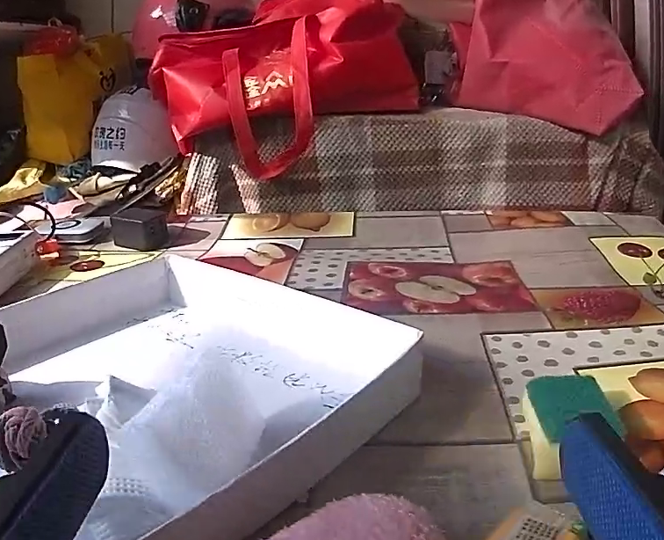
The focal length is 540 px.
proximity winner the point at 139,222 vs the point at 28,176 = point at 139,222
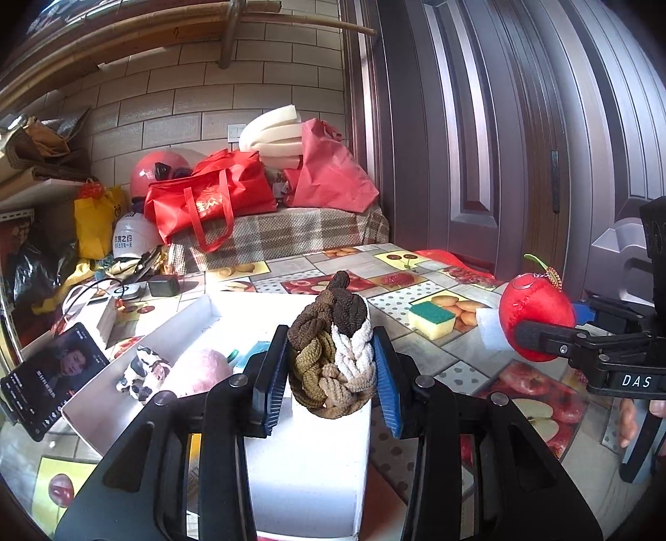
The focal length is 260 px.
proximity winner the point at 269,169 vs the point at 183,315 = point at 183,315
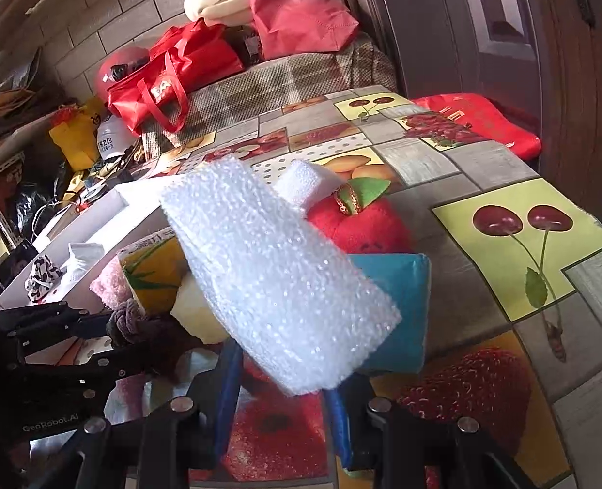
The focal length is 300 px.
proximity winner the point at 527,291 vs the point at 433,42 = point at 527,291
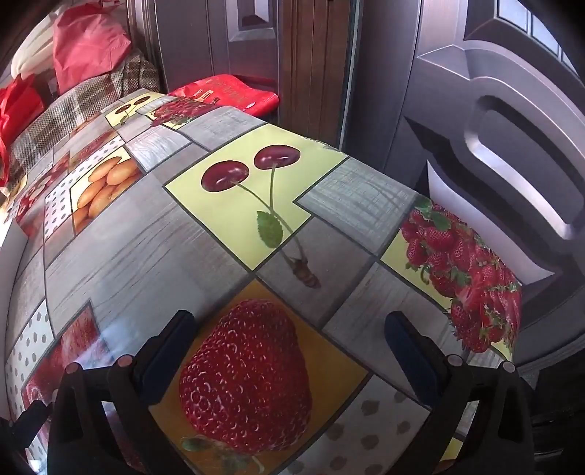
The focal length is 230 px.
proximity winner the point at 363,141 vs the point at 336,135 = point at 336,135
